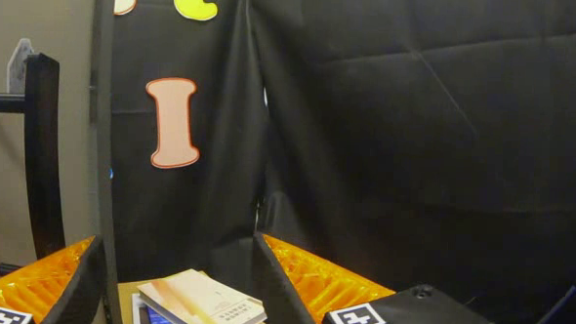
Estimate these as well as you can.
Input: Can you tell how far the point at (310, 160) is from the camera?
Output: 930 mm
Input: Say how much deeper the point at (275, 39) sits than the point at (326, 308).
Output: 841 mm
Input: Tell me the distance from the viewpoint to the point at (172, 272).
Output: 967 mm
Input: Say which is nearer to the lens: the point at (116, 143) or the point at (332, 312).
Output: The point at (332, 312)
